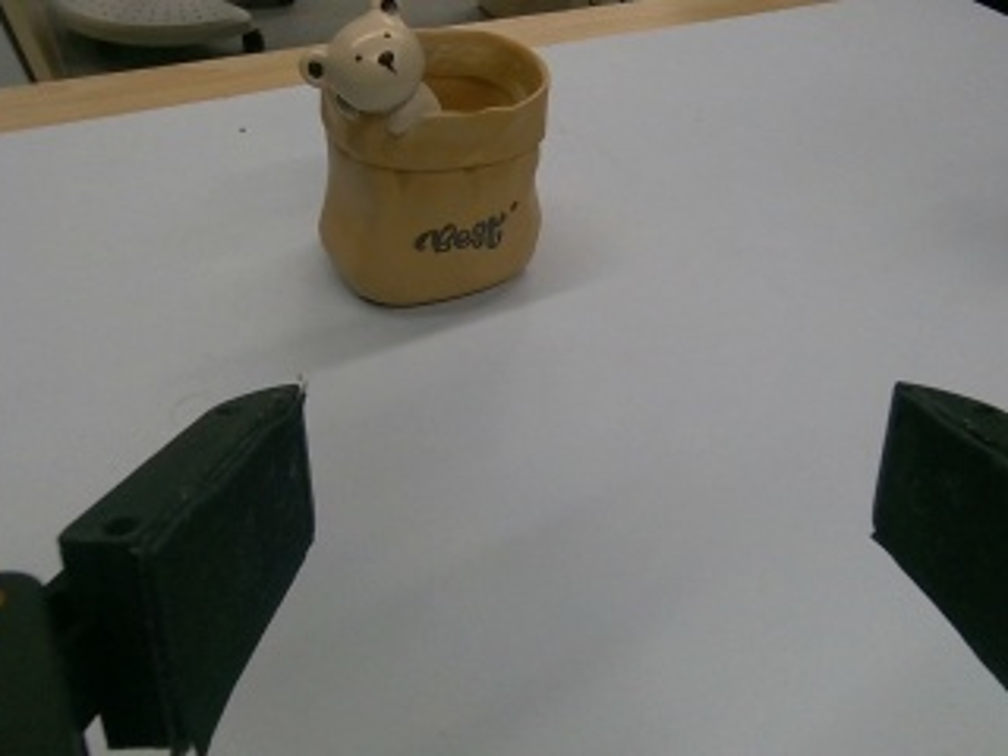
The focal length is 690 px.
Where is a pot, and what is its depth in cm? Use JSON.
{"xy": [433, 171], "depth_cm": 21.9}
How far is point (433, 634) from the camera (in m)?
0.180
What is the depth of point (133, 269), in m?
0.265
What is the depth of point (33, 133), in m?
0.323
